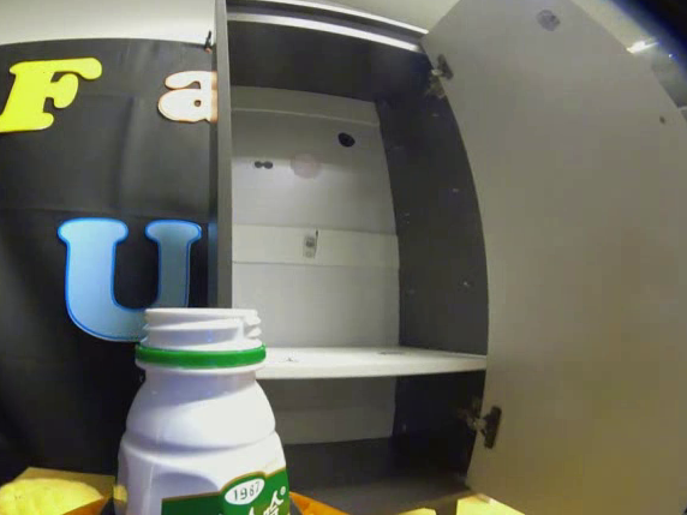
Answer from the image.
Which one is closer to the lens, the surface at (518, 297) or the surface at (54, 161), in this image?
The nearer one is the surface at (518, 297).
Checking: how far is the surface at (509, 352) from my camera right now? A rough figure will do.
The depth is 18 inches.
camera to the surface at (30, 71) distance pls
A rough figure will do.
Depth: 28 inches.
